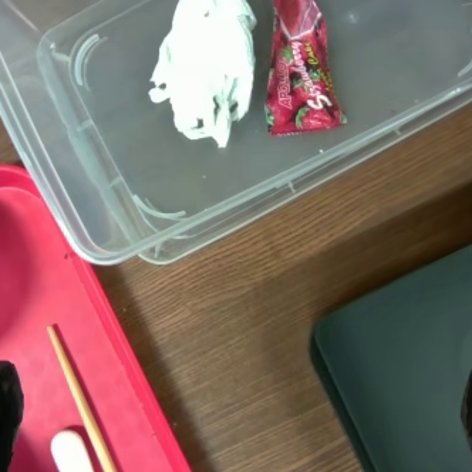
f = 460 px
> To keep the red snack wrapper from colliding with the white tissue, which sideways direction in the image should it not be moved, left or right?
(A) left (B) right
A
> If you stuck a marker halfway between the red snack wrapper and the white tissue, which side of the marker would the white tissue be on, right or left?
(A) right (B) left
B
